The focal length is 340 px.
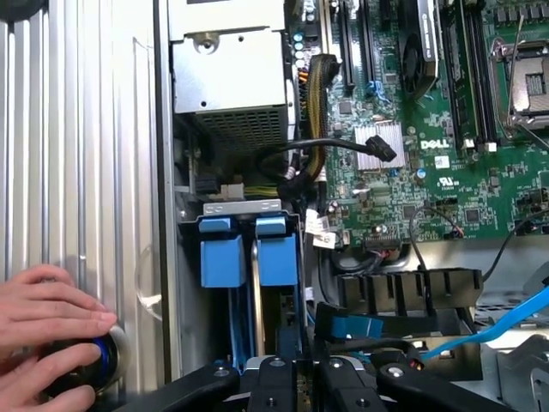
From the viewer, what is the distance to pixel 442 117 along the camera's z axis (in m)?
0.33

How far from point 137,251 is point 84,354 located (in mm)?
109

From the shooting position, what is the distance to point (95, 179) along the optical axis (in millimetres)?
371

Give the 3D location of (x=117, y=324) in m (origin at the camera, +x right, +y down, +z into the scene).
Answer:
(-0.164, 0.121, 0.353)

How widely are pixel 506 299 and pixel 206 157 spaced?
12.27 inches

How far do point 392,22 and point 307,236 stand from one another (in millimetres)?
244

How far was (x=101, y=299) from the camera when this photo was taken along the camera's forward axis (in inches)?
14.06

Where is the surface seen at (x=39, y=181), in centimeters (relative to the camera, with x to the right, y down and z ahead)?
(-26.2, -3.2, 37.4)

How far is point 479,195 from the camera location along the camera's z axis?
32.1 centimetres

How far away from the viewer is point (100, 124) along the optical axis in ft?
1.24

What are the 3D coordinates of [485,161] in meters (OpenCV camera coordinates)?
(0.204, -0.047, 0.324)

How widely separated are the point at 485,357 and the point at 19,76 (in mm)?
534

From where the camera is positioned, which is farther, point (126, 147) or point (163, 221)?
point (126, 147)

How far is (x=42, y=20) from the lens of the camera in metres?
0.39

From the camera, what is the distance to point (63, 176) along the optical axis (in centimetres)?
37.4

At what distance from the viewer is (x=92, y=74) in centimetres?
38.3

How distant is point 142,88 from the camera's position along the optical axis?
0.38m

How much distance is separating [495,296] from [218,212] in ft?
0.96

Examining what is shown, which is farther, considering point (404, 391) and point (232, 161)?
point (232, 161)

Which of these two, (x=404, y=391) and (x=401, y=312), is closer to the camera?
(x=404, y=391)

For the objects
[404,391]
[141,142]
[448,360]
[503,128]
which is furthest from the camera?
[141,142]

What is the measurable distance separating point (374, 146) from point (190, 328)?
0.19 meters

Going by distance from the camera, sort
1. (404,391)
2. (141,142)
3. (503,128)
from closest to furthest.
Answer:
(404,391) < (503,128) < (141,142)
